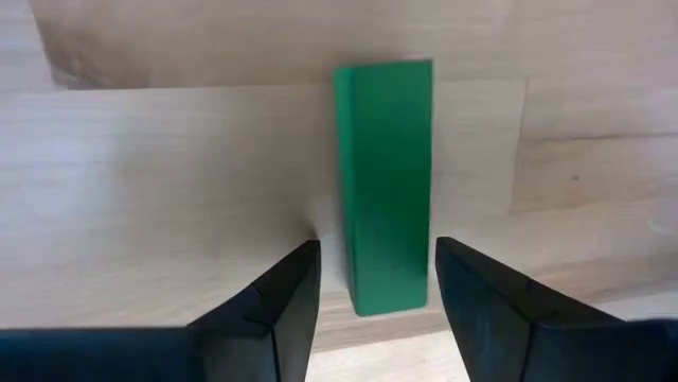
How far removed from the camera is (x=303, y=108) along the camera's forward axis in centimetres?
9.5

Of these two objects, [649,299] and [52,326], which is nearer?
[52,326]

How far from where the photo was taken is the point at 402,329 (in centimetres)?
12.8

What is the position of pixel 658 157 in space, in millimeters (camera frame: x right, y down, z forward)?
(121, -13, 130)

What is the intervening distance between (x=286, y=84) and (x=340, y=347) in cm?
9.2

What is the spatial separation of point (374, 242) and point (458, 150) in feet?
0.137

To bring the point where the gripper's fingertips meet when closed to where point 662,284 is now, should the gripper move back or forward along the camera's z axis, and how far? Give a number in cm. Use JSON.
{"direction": "forward", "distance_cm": 4.5}

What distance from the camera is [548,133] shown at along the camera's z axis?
0.378 ft

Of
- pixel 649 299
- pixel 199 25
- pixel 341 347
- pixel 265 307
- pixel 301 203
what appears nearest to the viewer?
pixel 265 307

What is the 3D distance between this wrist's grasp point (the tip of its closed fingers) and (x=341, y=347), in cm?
4.2

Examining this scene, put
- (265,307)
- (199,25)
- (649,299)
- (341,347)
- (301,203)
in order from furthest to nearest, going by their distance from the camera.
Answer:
(649,299), (341,347), (301,203), (199,25), (265,307)

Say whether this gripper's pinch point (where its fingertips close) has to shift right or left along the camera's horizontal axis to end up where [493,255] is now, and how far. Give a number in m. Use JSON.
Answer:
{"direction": "right", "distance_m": 0.046}

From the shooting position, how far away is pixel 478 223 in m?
0.121

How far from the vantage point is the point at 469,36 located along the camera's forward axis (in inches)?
3.90

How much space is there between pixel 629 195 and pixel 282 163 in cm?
13.4

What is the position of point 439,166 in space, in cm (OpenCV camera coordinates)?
(3.2, -0.9, 11.0)

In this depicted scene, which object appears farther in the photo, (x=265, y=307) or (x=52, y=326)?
(x=52, y=326)

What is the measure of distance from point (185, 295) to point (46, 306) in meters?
0.037

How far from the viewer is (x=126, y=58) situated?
3.25 inches

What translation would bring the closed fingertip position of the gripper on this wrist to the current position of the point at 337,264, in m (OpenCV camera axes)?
(-0.011, 0.005, 0.004)

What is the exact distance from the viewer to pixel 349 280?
4.35 inches

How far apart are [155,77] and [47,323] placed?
78 mm

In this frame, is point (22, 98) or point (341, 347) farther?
point (341, 347)

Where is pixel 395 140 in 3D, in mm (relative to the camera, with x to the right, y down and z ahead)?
(14, -13, 88)

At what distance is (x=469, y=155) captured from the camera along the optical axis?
111 mm

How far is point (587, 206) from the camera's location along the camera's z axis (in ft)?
0.425

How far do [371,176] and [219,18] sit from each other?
0.178 ft
